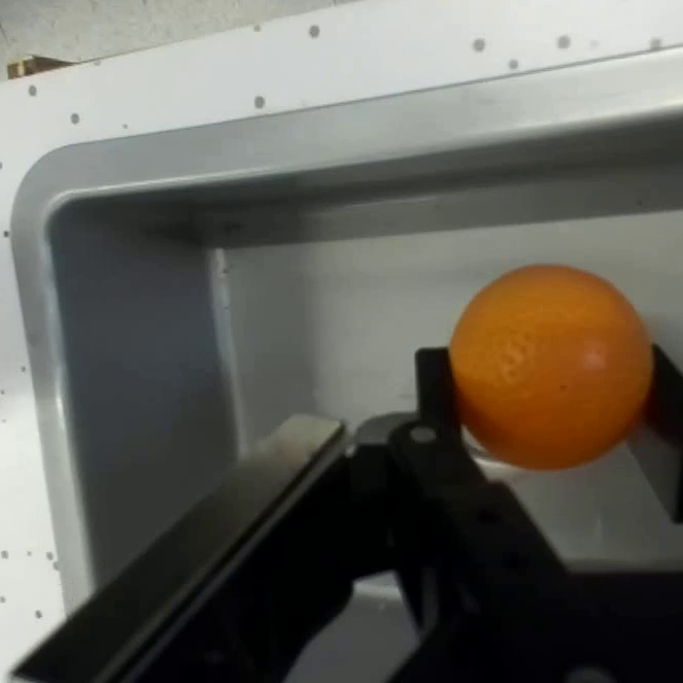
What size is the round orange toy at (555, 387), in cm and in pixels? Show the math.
Physical span ≈ 4.2 cm
Opposite edges: (537, 265), (568, 467)
Span in the image = √((568 - 537)² + (467 - 265)²) = 204 px
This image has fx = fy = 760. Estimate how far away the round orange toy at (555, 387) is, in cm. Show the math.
Depth = focal length × physical span / span in the image = 760 × 4.2 / 204 = 15.6 cm
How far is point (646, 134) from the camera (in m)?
0.180
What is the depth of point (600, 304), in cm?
15.1
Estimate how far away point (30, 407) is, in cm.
24.2
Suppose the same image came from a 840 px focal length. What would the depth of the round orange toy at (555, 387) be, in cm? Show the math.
Depth = focal length × physical span / span in the image = 840 × 4.2 / 204 = 17.3 cm
